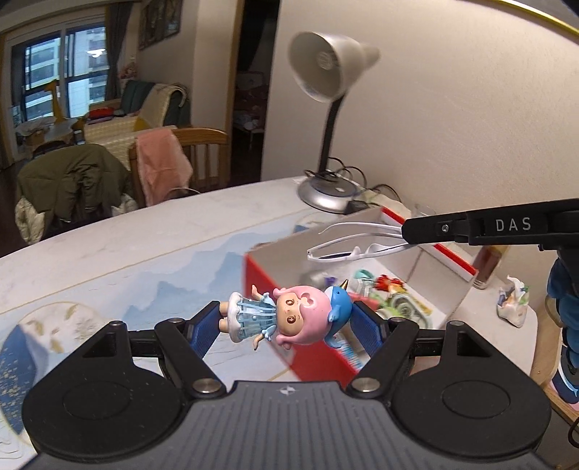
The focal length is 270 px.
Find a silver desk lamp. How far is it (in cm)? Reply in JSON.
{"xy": [326, 64], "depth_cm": 41.6}
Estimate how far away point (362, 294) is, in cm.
38.1
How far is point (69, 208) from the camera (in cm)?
92.0
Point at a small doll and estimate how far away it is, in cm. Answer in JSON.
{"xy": [304, 315], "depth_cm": 13.2}
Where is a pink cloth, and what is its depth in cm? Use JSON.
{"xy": [163, 165], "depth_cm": 101.9}
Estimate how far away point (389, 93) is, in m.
0.677
